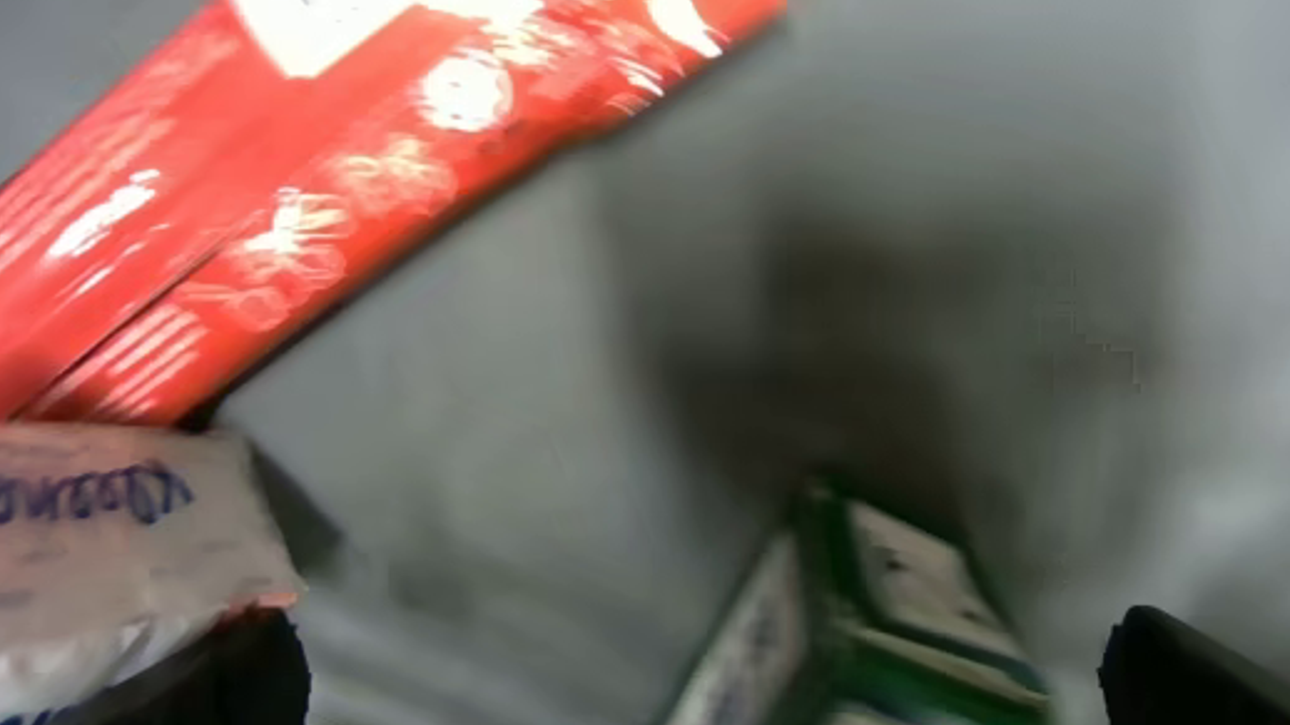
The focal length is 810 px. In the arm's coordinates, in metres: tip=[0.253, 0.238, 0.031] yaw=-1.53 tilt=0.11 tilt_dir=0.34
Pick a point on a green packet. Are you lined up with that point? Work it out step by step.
Green packet: at (860, 701)
Spot straight below the gripper: (706, 574)
Offset right in the image ≈ 0.016 m
Offset up in the image ≈ 0.008 m (as if seen from straight overhead; perspective puts the point's pixel below the landing spot)
Image right, in the arm's axes = (cos(yaw), sin(yaw)) = (cos(-1.53), sin(-1.53)) = (0.041, -0.999)
Image up, in the arm's axes = (-sin(yaw), cos(yaw)) = (0.999, 0.041)
Move = offset right · image right + offset up · image up = 0.016 · (0.041, -0.999) + 0.008 · (0.999, 0.041) = (0.009, -0.016) m
Goal = tip + move = (0.253, 0.238) + (0.009, -0.016) = (0.262, 0.222) m
Length of the move = √(0.009² + (-0.016)²) = 0.018 m
Lined up (within 0.02 m)? 0.018 < 0.02, so yes
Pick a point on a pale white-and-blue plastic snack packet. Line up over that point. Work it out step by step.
Pale white-and-blue plastic snack packet: at (95, 539)
Spot straight below the gripper: (706, 574)
Offset right in the image ≈ -0.063 m
Offset up in the image ≈ 0.018 m
Image right, in the arm's axes = (cos(yaw), sin(yaw)) = (cos(-1.53), sin(-1.53)) = (0.041, -0.999)
Image up, in the arm's axes = (-sin(yaw), cos(yaw)) = (0.999, 0.041)
Move = offset right · image right + offset up · image up = -0.063 · (0.041, -0.999) + 0.018 · (0.999, 0.041) = (0.015, 0.064) m
Goal = tip + move = (0.253, 0.238) + (0.015, 0.064) = (0.268, 0.302) m
Length of the move = √(0.015² + 0.064²) = 0.066 m
Lined up to begin with (within 0.02 m)? 0.066 ≥ 0.02, so no
